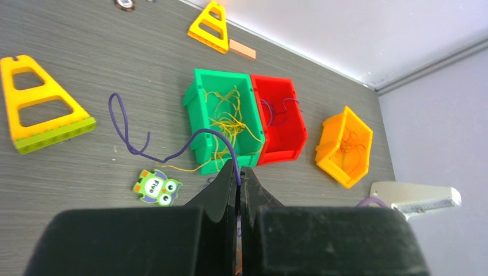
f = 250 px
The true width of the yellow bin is 15.8 centimeters.
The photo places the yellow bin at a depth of 59.5 centimeters.
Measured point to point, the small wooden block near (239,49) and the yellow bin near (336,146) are 33.2 centimeters apart.
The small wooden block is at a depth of 60.7 centimeters.
